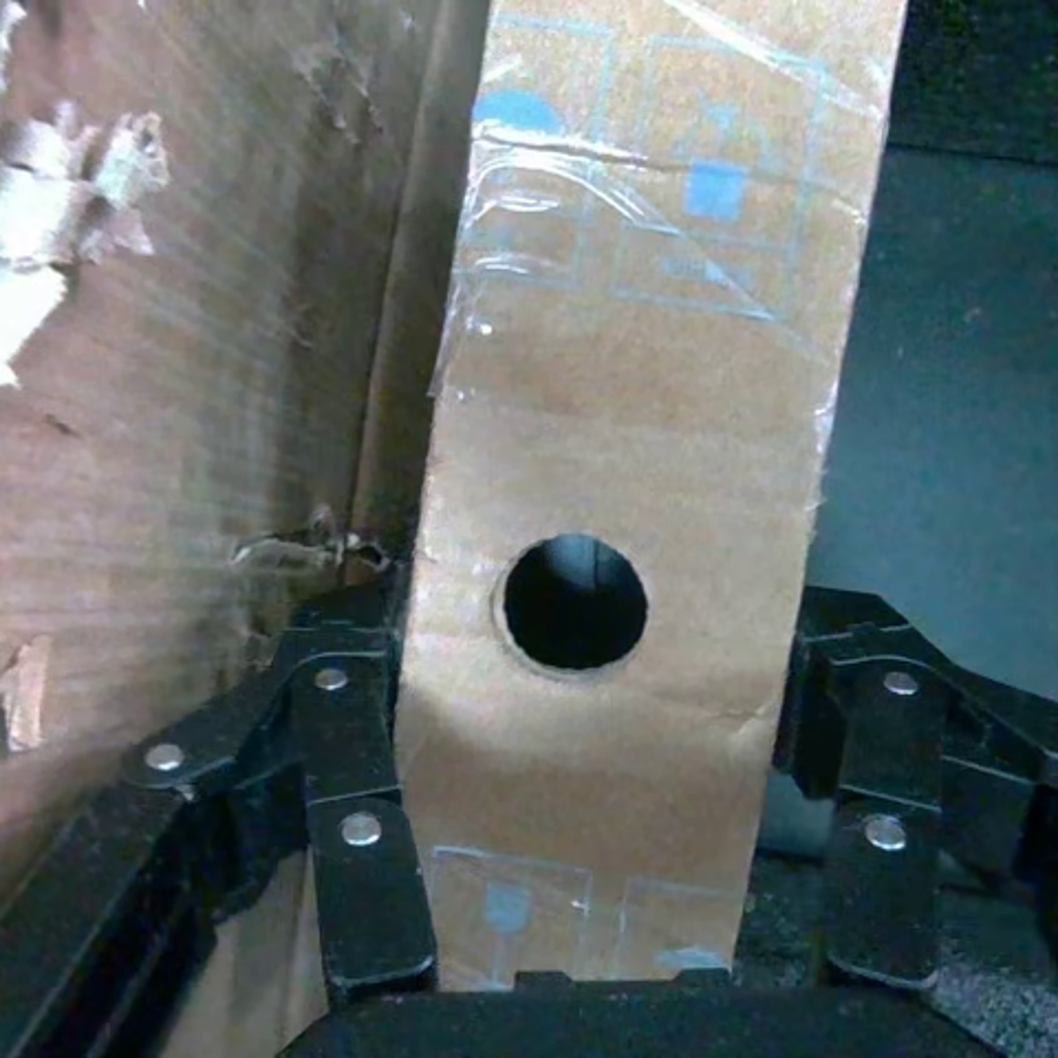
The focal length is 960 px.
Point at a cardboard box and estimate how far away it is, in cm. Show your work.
Location: (679, 120)
Endpoints: (430, 457), (812, 515)
Size in the image = √((812 - 430)² + (515 - 457)²) = 386 px
Actual size ≈ 5.1 cm
Distance from the camera = focal length · actual size / size in the image = 960 · 5.1 / 386 = 12.7 cm
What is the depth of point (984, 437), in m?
0.319
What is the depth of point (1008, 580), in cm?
31.8
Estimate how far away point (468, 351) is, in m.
0.128
